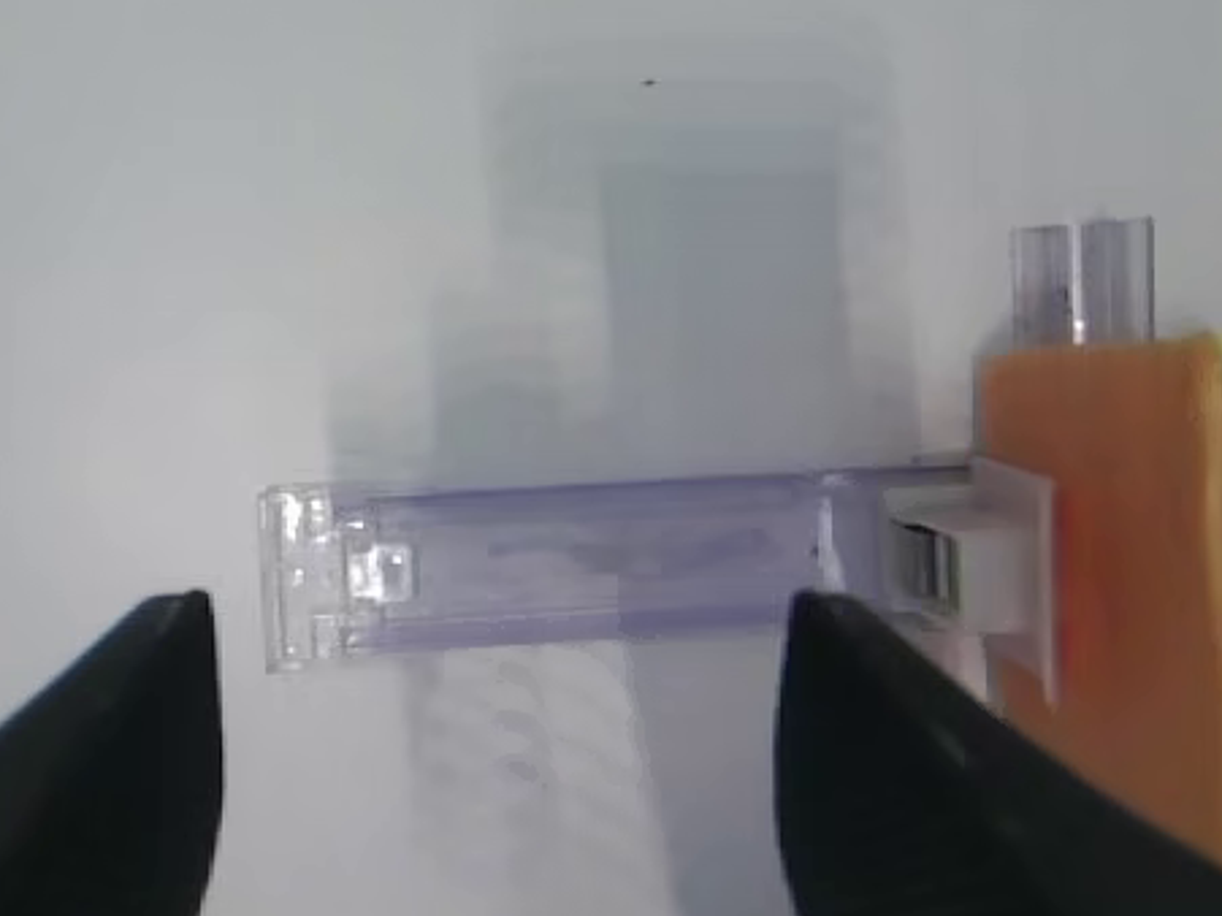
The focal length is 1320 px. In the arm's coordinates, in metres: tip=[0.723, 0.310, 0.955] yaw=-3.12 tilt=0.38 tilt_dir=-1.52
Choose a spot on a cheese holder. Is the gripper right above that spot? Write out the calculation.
Cheese holder: at (570, 565)
Going straight down, the gripper lands at: (497, 473)
Gap right in the picture ~ 0.016 m
Gap up in the picture ~ -0.020 m
Picture right, in the arm's axes = (cos(yaw), sin(yaw)) = (cos(-3.12), sin(-3.12)) = (-1.000, -0.022)
Picture up, in the arm's axes = (-sin(yaw), cos(yaw)) = (0.022, -1.000)
Move = gap right * picture right + gap up * picture up = 0.016 * (-1.000, -0.022) + (-0.020) * (0.022, -1.000) = (-0.016, 0.020) m
Goal = tip + move = (0.723, 0.310) + (-0.016, 0.020) = (0.707, 0.330) m
Length of the move = sqrt((-0.016)**2 + 0.020**2) = 0.026 m
Lined up (within 0.02 m)? 0.026 >= 0.02, so no
